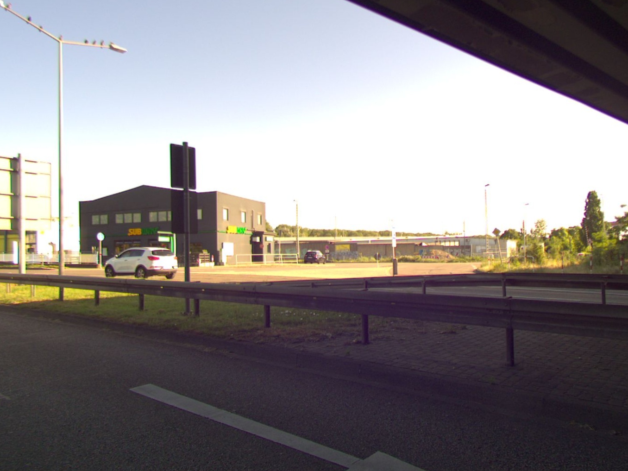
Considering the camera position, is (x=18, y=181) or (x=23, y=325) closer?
(x=23, y=325)

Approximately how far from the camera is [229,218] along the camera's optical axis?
1948 inches

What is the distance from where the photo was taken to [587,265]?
27390 millimetres

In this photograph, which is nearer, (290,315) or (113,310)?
(290,315)

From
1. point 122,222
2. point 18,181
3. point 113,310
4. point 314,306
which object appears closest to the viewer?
point 314,306

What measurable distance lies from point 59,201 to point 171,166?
11163mm

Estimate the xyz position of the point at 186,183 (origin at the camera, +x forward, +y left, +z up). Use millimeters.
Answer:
(9810, 2628, 1050)

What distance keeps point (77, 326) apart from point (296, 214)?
223 ft

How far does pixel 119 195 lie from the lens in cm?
5172

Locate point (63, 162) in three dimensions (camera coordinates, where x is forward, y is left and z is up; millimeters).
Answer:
(18783, 9761, 2760)

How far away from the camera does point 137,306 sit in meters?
11.4

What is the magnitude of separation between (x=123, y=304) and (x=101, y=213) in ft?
147

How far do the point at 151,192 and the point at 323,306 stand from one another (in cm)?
4768

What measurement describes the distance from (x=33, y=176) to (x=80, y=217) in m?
35.5

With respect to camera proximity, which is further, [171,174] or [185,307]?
[185,307]

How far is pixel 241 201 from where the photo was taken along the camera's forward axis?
52.5 m

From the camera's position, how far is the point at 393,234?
21.8m

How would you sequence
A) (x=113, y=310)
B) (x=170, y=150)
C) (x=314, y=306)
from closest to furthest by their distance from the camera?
(x=314, y=306), (x=170, y=150), (x=113, y=310)

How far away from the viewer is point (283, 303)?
22.5ft

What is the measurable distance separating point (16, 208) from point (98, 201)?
1342 inches

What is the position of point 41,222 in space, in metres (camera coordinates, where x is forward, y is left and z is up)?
(21.40, 12.06, 0.57)

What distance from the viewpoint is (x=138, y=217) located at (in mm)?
50980

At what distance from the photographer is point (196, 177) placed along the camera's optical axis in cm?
1024
